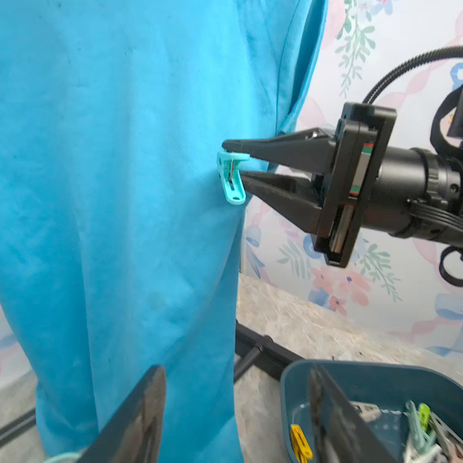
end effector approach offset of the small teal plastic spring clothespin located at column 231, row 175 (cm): 13
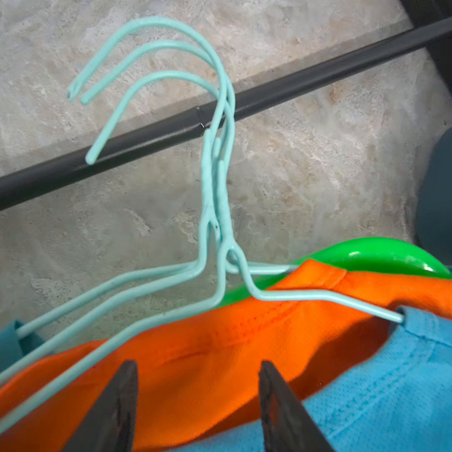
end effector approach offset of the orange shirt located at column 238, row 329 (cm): 2
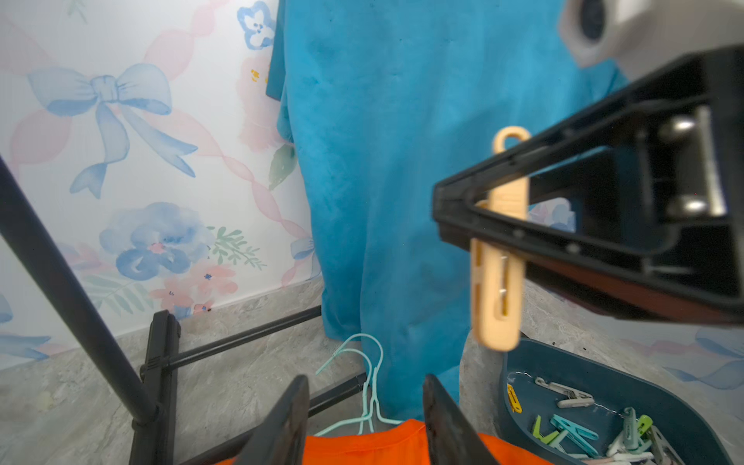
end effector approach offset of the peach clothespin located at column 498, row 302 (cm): 1
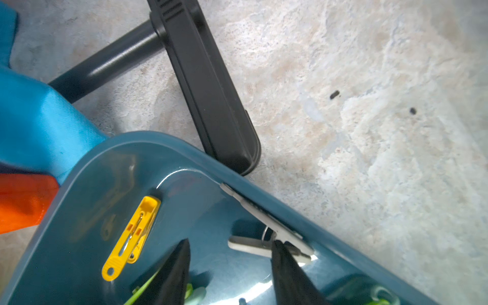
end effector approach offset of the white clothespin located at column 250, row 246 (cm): 2
